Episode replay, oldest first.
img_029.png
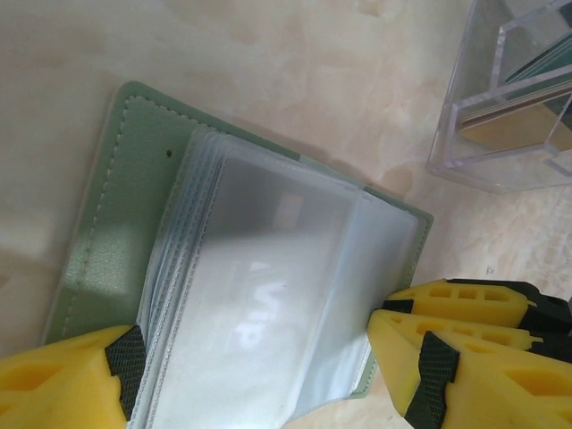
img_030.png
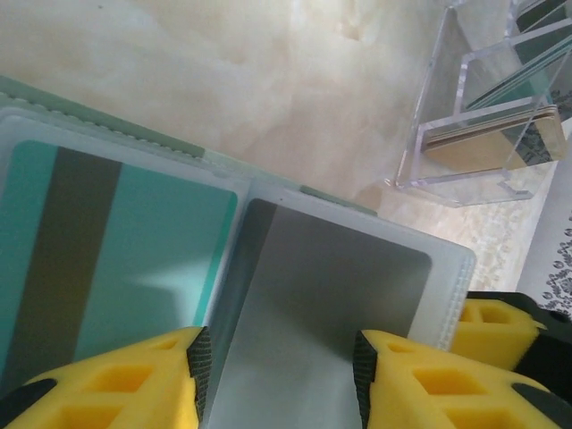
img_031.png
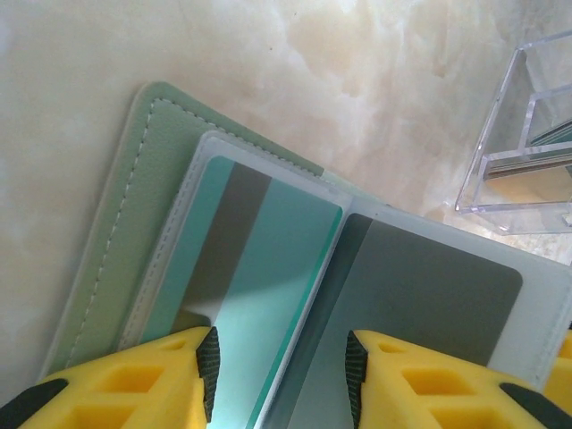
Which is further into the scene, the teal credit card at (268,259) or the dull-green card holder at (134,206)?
teal credit card
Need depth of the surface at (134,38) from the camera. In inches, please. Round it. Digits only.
3
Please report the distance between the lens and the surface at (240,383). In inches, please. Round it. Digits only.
4
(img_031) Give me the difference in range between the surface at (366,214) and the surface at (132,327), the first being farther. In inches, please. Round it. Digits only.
1
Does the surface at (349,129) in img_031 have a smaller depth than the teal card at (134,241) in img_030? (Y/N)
N
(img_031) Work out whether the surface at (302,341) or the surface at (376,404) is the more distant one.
surface at (302,341)
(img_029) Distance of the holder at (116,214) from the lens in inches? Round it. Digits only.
4
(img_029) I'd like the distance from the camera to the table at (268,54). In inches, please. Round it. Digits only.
4
